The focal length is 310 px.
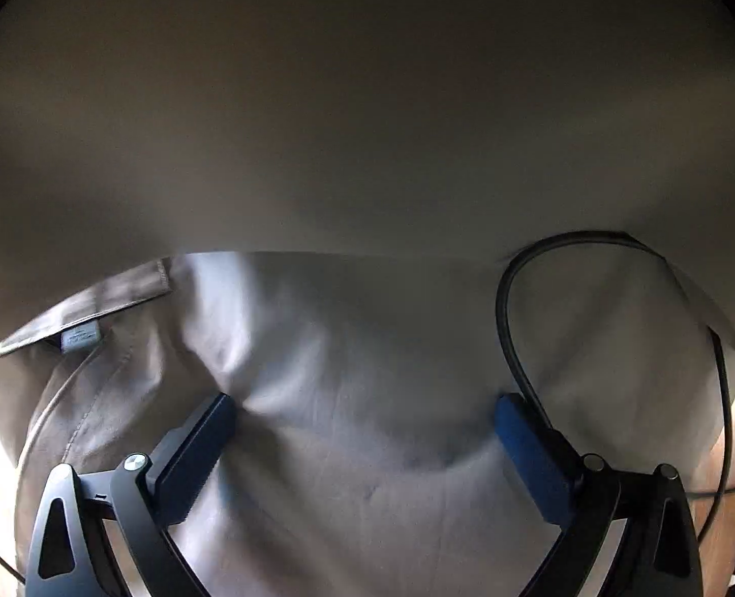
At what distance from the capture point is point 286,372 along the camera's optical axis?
105 millimetres

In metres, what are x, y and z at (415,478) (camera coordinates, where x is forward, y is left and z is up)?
(0.092, -0.016, -0.061)

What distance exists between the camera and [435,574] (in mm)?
76

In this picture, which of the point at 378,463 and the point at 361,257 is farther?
the point at 361,257

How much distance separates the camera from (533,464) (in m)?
0.071

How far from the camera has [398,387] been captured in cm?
10.3

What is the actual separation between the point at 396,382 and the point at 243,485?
0.066m

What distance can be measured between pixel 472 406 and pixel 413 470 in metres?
0.031

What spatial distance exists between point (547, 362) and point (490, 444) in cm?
3.8

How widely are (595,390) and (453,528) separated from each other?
7.6cm

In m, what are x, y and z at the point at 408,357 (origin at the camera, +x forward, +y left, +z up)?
(0.106, -0.014, -0.020)

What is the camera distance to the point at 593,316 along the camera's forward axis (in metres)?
0.111

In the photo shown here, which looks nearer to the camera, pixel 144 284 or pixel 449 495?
pixel 449 495

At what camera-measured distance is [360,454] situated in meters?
0.096

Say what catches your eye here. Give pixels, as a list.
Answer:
- small sewn label (80, 339)
- black cable (506, 328)

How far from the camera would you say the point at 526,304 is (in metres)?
0.114

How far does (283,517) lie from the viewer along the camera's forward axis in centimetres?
8.5
